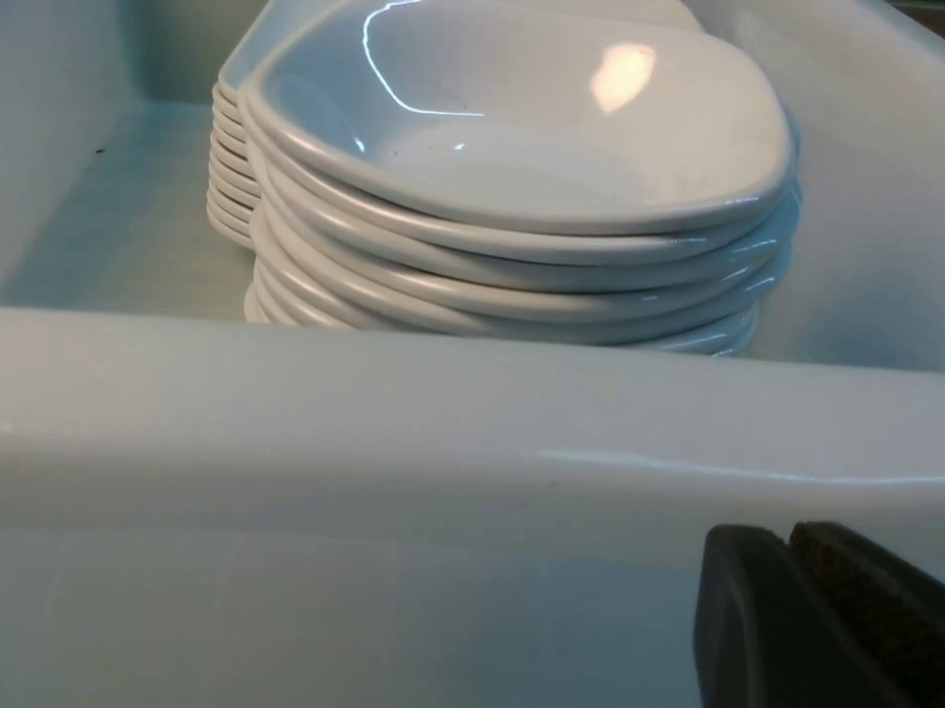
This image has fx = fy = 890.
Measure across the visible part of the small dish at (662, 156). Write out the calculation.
True span ≈ 12.3 cm
Edges: (247, 80), (792, 156)
Span in pixels = sqrt((792 - 247)^2 + (156 - 80)^2) = 550 px
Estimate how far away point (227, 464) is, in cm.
12.7
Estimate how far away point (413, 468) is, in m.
0.128
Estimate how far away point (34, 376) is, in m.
0.132
